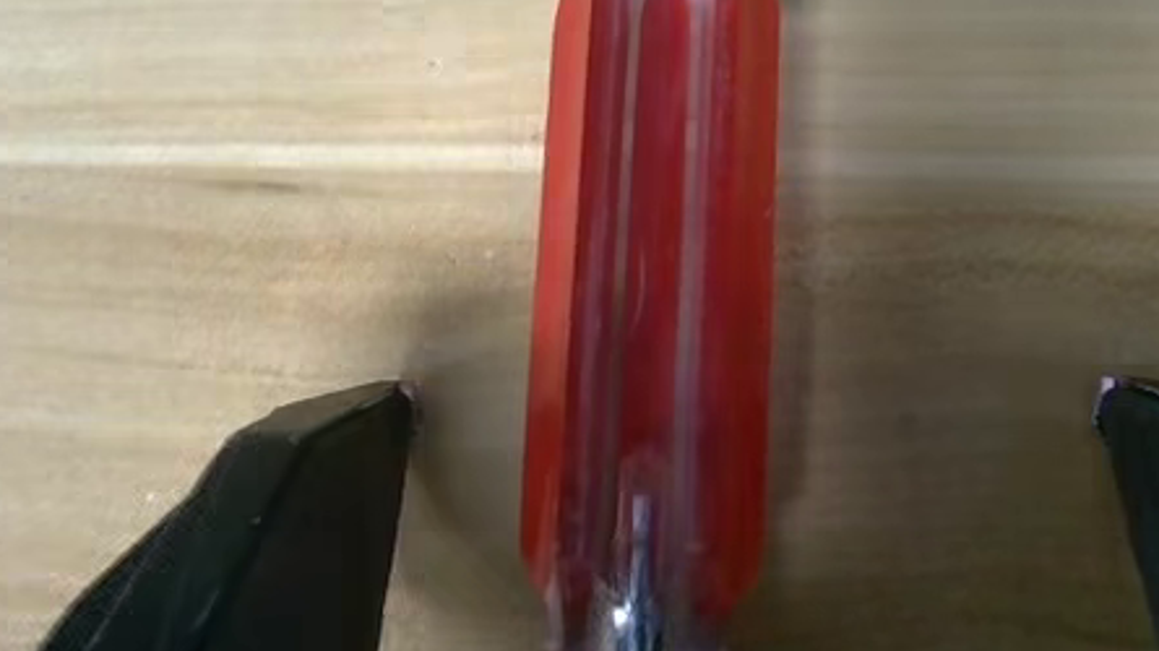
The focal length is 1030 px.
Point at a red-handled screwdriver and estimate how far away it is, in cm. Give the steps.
Pixel: (647, 376)
Edge pixels: (530, 373), (770, 388)
Size in pixels = sqrt((770 - 530)^2 + (388 - 373)^2) = 240 px
Actual size ≈ 2.2 cm
Depth = focal length * actual size / size in pixels = 1030 * 2.2 / 240 = 9.4 cm
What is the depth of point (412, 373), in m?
0.11
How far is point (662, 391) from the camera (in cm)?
9.1
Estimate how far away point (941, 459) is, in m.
0.10
